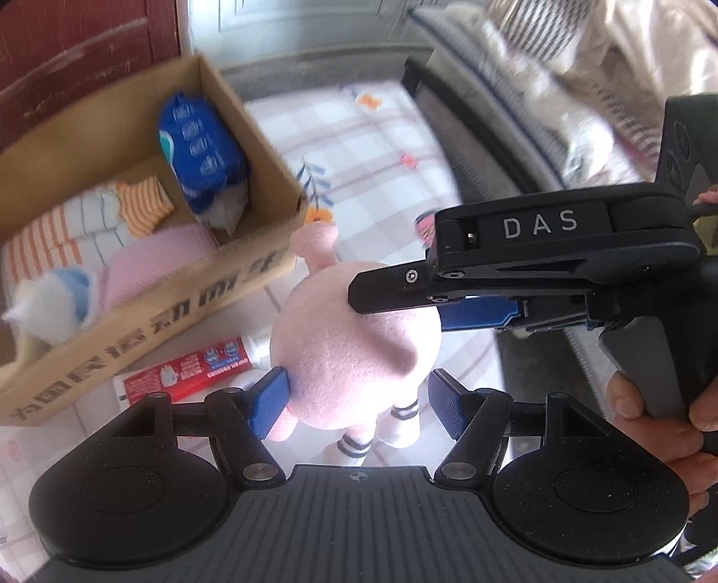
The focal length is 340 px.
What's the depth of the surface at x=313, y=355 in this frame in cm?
Estimated at 14.0 cm.
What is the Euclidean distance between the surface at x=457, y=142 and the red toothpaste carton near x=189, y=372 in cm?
They're about 61.4 cm apart.
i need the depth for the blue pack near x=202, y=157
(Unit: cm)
The camera is 22.7 cm from the blue pack near x=202, y=157.
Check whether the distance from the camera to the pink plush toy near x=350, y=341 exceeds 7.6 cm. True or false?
true
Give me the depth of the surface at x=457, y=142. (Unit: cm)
60.1 cm from the camera.
